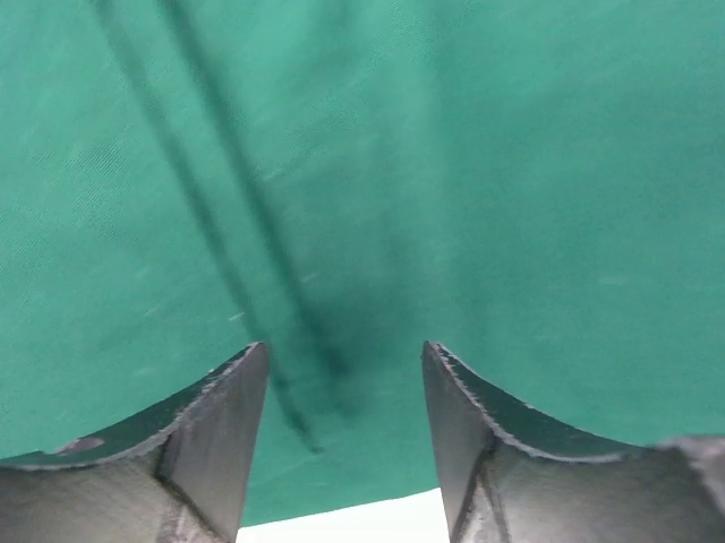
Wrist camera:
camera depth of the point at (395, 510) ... 0.22 m
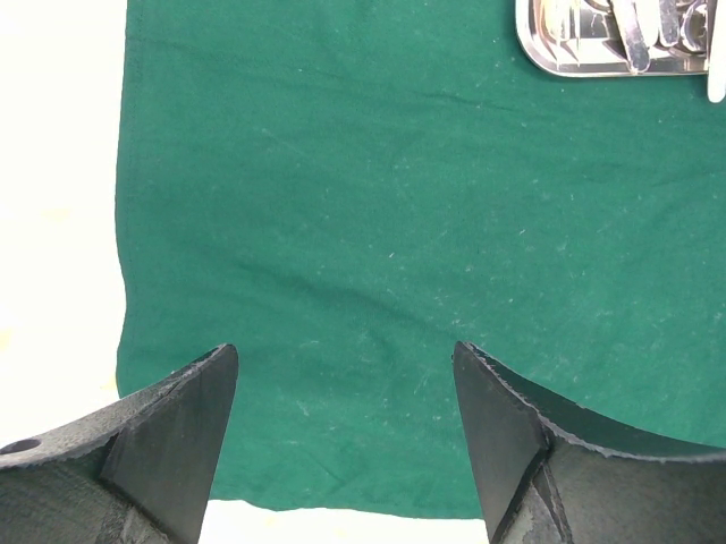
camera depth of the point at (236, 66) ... 0.25 m
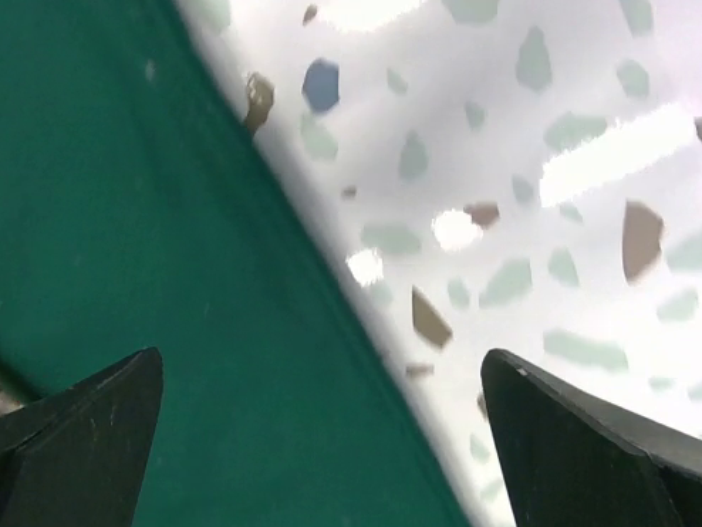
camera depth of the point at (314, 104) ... 0.18 m
